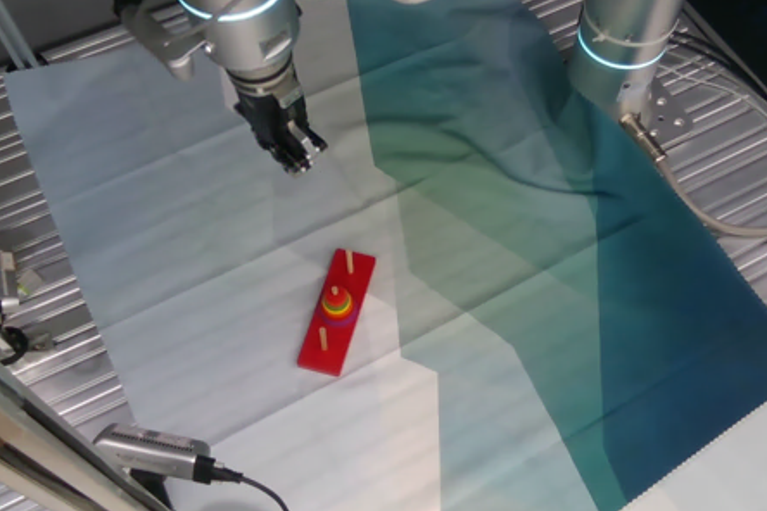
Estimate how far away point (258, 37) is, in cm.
70.9
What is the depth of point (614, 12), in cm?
101.5
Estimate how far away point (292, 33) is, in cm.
74.7
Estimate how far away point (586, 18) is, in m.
1.069
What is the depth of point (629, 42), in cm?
104.4
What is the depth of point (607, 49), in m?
1.068
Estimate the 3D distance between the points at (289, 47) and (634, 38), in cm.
50.3
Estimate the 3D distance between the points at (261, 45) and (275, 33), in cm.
1.7
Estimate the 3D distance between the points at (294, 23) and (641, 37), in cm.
50.4
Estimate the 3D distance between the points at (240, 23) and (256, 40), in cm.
2.3
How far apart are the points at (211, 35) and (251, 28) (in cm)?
3.8
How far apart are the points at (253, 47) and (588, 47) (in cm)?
54.5
